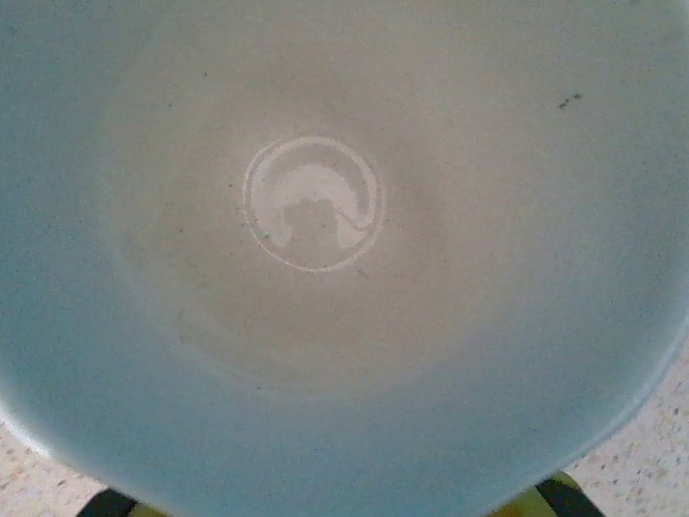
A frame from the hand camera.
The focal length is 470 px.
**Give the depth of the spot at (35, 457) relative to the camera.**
0.188m

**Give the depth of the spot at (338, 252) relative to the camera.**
0.155m

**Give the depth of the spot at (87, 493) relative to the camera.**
0.189m

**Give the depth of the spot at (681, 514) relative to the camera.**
0.213m

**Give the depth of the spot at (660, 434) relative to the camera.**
0.211m

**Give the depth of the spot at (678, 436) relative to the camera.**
0.212m

